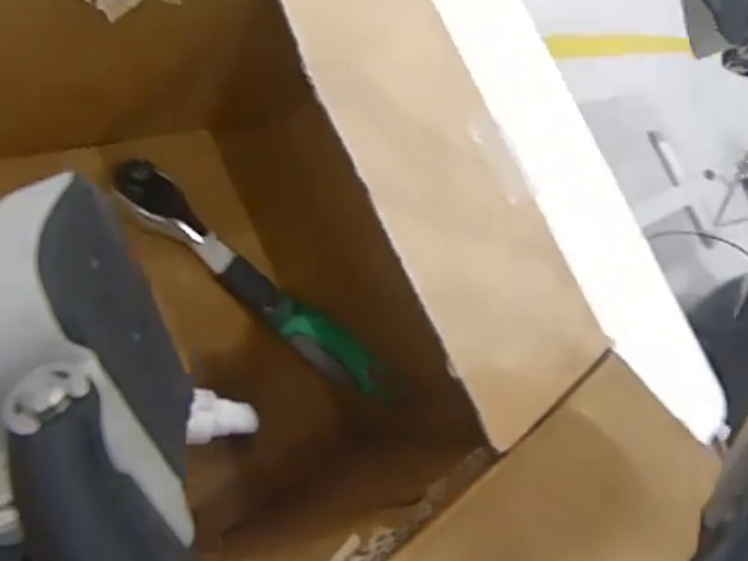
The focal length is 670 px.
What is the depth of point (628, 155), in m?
2.411
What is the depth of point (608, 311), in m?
0.684
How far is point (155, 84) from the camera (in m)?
0.335
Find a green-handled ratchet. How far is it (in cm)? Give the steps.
Position in the image: (256, 280)
Endpoints: (114, 165), (382, 393)
Apparent span = √((382 − 114)² + (393 − 165)²) = 352 px
Real span ≈ 19.7 cm
Distance = focal length × real span ÷ apparent span = 670 × 19.7 ÷ 352 = 37.5 cm
